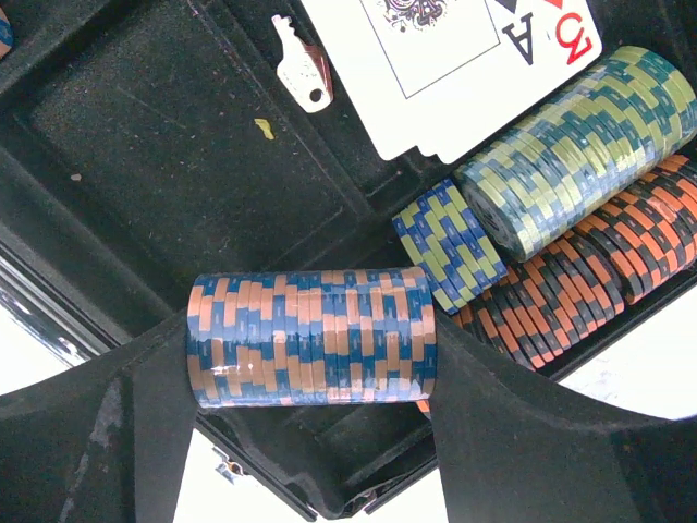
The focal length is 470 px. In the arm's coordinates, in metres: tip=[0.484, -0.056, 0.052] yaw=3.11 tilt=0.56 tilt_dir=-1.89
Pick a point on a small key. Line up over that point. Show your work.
Small key: at (301, 65)
Where the gripper would land: (313, 318)
Gap right in the picture: about 0.001 m
Gap up in the picture: about 0.075 m
Picture right, in the arm's axes = (cos(yaw), sin(yaw)) = (cos(3.11), sin(3.11)) = (-1.000, 0.032)
Picture up, in the arm's axes = (-sin(yaw), cos(yaw)) = (-0.032, -1.000)
Move = gap right * picture right + gap up * picture up = 0.001 * (-1.000, 0.032) + 0.075 * (-0.032, -1.000) = (-0.003, -0.075) m
Goal = tip + move = (0.484, -0.056) + (-0.003, -0.075) = (0.481, -0.131) m
Length of the move = sqrt((-0.003)^2 + (-0.075)^2) = 0.075 m
Already lined up (within 0.02 m)? 0.075 >= 0.02, so no
